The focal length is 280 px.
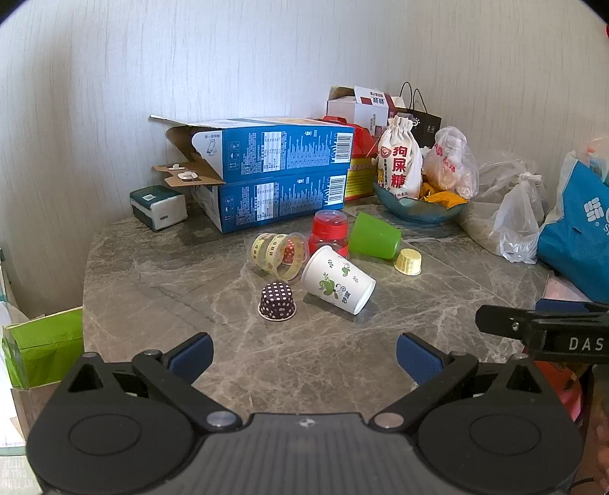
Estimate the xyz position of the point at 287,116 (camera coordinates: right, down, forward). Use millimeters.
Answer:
(-50, -455, 757)

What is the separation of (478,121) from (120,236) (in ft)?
3.718

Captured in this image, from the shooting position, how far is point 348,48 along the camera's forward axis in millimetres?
729

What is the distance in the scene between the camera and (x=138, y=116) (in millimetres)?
513

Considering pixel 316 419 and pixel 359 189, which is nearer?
pixel 316 419

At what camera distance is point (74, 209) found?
0.508 metres

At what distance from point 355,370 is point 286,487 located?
0.271 meters

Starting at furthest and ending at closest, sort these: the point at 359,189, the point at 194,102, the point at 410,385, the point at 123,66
the point at 359,189, the point at 194,102, the point at 123,66, the point at 410,385

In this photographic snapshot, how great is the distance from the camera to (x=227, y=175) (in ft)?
1.545

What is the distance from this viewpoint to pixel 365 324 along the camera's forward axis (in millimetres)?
354

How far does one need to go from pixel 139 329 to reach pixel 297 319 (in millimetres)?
210

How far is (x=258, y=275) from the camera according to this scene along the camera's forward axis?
1.425 feet

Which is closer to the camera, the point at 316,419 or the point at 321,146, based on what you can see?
the point at 316,419

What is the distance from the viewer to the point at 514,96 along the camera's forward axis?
60.1 centimetres

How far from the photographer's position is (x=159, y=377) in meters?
0.074

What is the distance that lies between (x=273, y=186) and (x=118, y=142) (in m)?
0.397

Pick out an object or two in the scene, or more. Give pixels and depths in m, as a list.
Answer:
- teal bowl [414, 212]: 0.589 m
- green plastic cup [375, 236]: 0.462 m
- white paper cup [337, 280]: 0.349 m
- tissue pack [158, 207]: 0.521 m
- polka-dot cupcake liner [278, 301]: 0.344 m
- drawstring candy pouch [399, 157]: 0.565 m

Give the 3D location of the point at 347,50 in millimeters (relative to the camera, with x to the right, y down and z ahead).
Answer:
(145, -730, 732)
